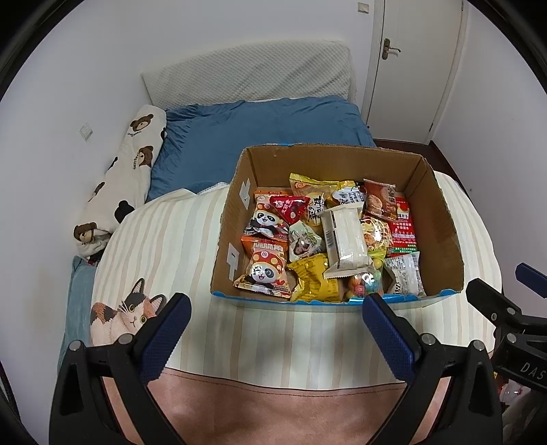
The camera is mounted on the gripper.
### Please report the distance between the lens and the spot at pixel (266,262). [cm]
32.9 cm.

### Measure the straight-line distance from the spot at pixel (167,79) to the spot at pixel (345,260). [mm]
1683 mm.

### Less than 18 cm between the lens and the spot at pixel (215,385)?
No.

